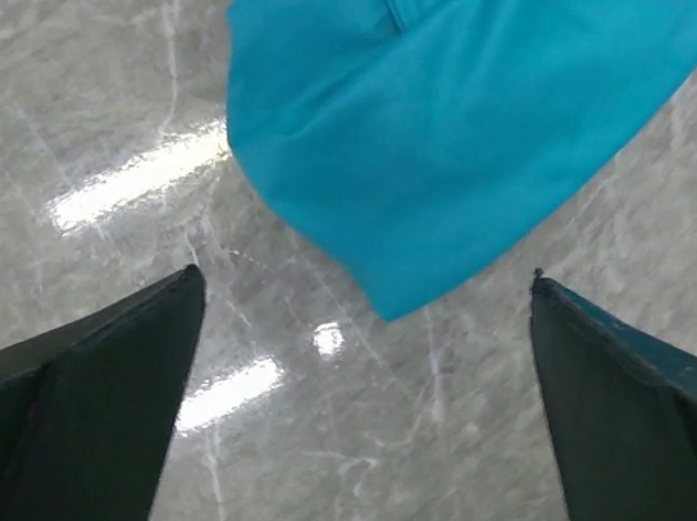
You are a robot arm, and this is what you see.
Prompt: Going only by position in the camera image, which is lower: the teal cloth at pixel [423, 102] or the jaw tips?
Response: the jaw tips

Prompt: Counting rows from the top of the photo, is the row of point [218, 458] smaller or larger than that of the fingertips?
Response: larger

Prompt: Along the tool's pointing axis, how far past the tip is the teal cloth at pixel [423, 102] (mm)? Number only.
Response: 165

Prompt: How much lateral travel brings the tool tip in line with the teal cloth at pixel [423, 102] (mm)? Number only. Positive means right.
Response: +22

